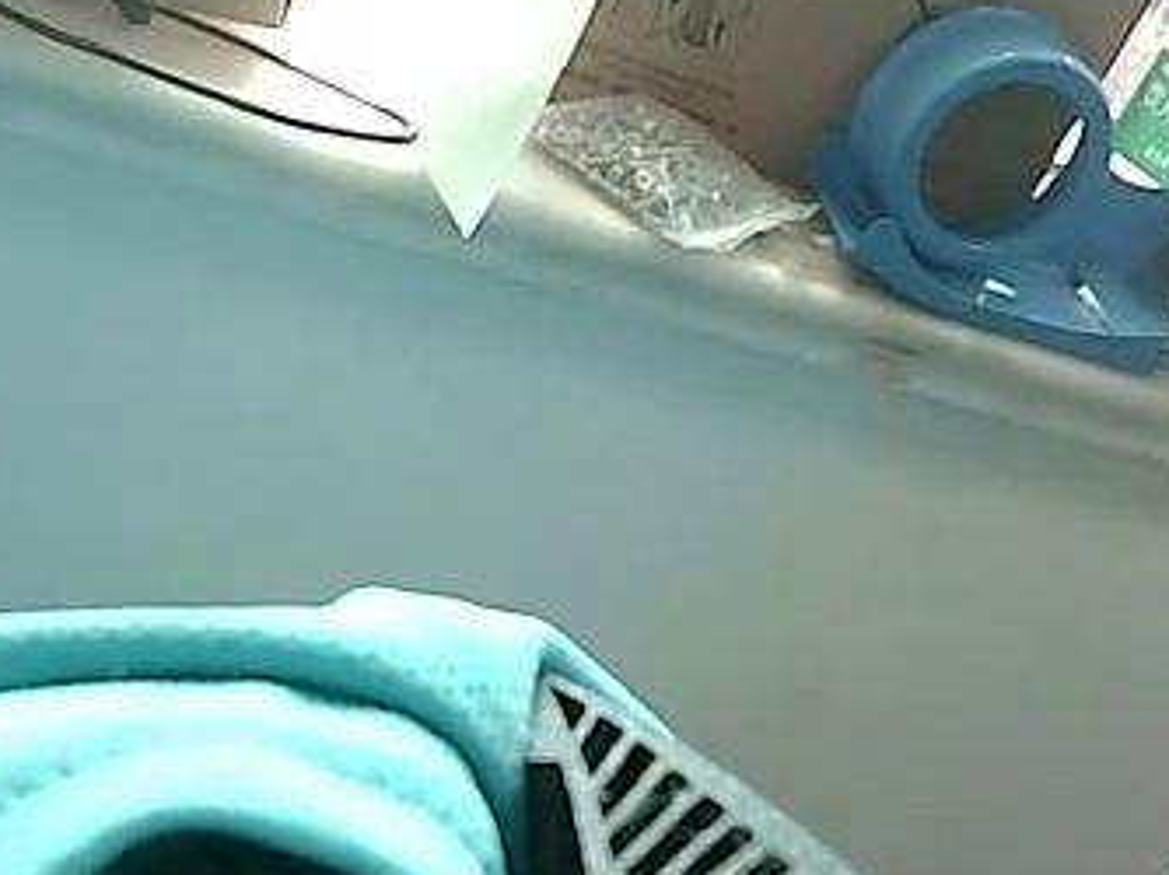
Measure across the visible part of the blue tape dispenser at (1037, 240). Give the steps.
True size ~ 13.2 cm
Endpoints: (880, 63), (1152, 369)
Apparent size = sqrt((1152 - 880)**2 + (369 - 63)**2) = 409 px
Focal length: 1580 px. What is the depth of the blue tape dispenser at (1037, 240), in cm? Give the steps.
Distance = focal length * true size / apparent size = 1580 * 13.2 / 409 = 51.0 cm
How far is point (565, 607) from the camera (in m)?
0.559
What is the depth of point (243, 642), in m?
0.124
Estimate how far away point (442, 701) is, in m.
0.124
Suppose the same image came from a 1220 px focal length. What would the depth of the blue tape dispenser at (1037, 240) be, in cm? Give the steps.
Distance = focal length * true size / apparent size = 1220 * 13.2 / 409 = 39.4 cm
